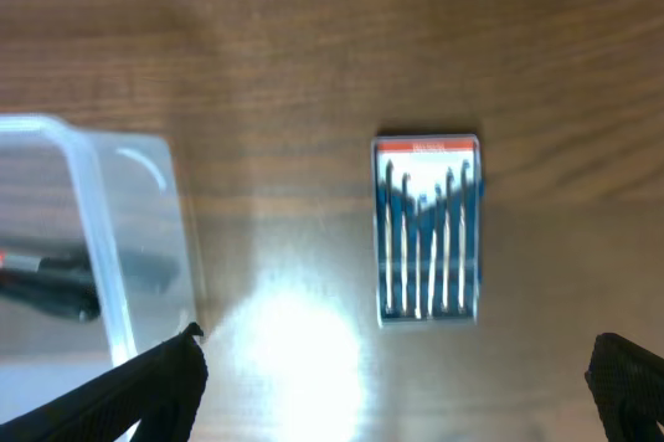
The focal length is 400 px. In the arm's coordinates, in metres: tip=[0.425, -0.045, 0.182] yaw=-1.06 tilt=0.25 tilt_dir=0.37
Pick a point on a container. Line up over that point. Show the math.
Container: pixel (119, 209)
Going straight down, the gripper lands at: (385, 221)
Error right in the picture ~ -0.185 m
Error up in the picture ~ 0.007 m
Picture right, in the arm's axes = (cos(yaw), sin(yaw)) = (cos(-1.06), sin(-1.06)) = (0.489, -0.872)
Picture up, in the arm's axes = (-sin(yaw), cos(yaw)) = (0.872, 0.489)
Move = error right * picture right + error up * picture up = -0.185 * (0.489, -0.872) + 0.007 * (0.872, 0.489) = (-0.084, 0.165) m
Target = tip + move = (0.425, -0.045) + (-0.084, 0.165) = (0.341, 0.120) m
Distance to move = sqrt((-0.084)**2 + 0.165**2) = 0.185 m
Lined up before moving (within 0.02 m)? 0.185 >= 0.02, so no
